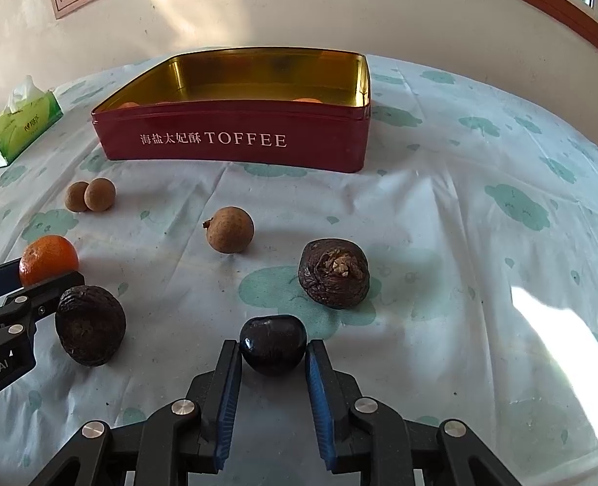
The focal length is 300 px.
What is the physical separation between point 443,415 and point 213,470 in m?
0.098

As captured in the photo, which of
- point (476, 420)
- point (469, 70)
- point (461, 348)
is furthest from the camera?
point (469, 70)

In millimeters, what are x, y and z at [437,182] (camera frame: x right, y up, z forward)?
(103, 46, 204)

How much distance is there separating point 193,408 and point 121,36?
89.8cm

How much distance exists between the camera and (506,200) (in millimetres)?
201

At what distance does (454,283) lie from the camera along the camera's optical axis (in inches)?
5.83

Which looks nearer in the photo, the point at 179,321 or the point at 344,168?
the point at 179,321

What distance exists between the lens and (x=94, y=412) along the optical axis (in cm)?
9.9

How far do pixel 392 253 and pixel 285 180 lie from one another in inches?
3.44

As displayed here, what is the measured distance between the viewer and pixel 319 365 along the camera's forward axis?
0.321ft

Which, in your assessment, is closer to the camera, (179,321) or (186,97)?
(179,321)

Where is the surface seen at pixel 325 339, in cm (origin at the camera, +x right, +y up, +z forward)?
(1.3, -4.3, 13.1)

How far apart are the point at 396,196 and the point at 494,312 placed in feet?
0.321

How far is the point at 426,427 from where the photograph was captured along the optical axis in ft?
0.224

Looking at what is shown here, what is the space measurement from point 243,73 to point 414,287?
1.048 ft

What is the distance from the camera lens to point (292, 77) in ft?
1.064

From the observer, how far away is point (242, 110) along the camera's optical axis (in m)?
0.187

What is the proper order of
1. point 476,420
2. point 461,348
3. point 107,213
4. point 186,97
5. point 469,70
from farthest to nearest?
point 469,70 → point 186,97 → point 107,213 → point 461,348 → point 476,420

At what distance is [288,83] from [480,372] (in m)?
0.346

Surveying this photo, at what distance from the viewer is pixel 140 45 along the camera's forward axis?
585mm

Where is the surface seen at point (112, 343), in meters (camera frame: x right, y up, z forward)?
(-0.087, -0.045, 0.115)

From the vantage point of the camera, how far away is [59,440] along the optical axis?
0.085 meters

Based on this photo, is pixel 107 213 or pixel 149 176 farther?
pixel 149 176
